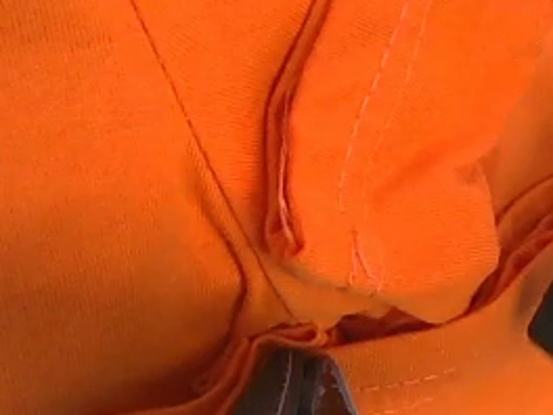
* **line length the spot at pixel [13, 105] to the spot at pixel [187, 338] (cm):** 4.4
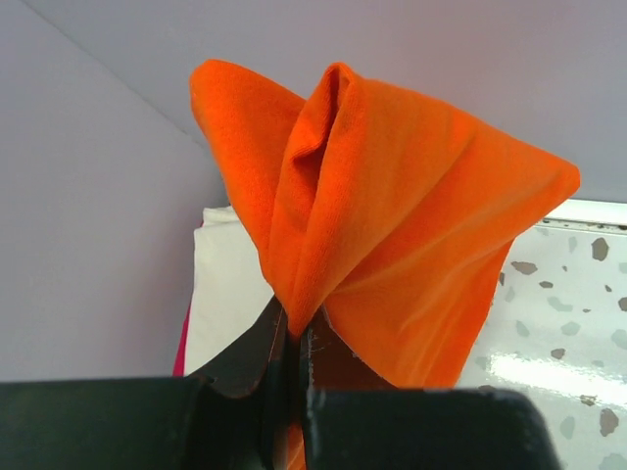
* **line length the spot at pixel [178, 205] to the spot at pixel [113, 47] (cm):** 17.9
